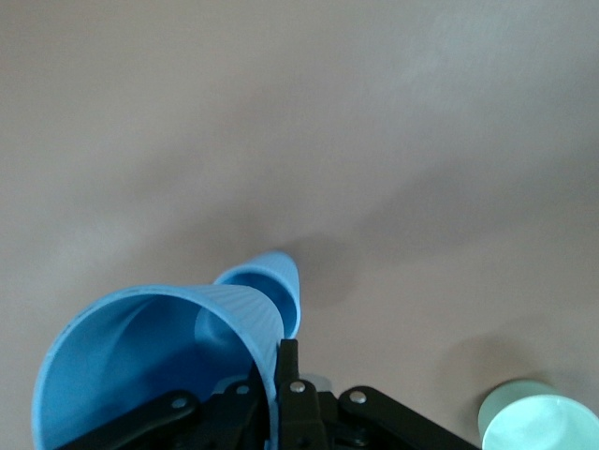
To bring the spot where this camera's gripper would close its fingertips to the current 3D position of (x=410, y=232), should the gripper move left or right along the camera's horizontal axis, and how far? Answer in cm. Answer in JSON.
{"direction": "right", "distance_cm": 12.6}

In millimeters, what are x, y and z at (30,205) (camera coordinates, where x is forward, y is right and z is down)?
(419, -317, -24)

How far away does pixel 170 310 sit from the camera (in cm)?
19.5

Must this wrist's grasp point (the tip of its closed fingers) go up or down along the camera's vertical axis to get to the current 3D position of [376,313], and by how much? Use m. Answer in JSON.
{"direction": "down", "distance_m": 0.037}

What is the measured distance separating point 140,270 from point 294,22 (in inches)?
12.47

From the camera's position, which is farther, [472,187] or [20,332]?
[20,332]

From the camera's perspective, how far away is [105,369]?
0.152 m

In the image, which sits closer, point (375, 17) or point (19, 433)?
point (375, 17)

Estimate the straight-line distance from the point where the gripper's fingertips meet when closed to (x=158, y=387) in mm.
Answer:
63

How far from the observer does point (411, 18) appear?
0.344 metres

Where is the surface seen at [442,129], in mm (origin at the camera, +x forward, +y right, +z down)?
(360, 140, -96)

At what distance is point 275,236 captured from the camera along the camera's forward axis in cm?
39.8

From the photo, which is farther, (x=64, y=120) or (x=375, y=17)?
(x=64, y=120)

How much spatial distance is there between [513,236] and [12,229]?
22.28 inches

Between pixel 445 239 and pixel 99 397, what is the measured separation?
335mm

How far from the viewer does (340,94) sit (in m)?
0.363

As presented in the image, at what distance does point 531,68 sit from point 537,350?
0.293 meters

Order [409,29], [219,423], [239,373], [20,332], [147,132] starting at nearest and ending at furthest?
[219,423], [239,373], [409,29], [147,132], [20,332]

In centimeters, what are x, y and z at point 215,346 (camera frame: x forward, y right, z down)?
(21.2, -5.1, 7.0)

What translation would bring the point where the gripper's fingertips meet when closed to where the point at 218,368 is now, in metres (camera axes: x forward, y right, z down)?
(0.041, -0.037, 0.021)

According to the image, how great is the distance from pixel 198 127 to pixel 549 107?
0.351 metres

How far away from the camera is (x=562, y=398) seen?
0.376 metres

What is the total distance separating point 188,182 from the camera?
39.5 centimetres

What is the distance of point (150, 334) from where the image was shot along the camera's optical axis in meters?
0.179

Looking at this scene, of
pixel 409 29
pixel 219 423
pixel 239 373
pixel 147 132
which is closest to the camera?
pixel 219 423

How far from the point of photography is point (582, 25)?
331mm

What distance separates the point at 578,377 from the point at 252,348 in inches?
17.32
